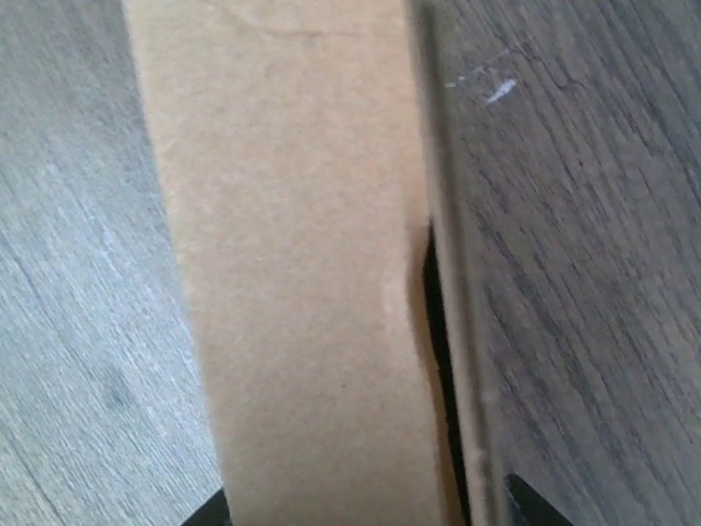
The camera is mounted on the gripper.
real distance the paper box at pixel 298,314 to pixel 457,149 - 14 centimetres.
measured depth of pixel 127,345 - 21 centimetres.
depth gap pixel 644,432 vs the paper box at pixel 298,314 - 13 centimetres.
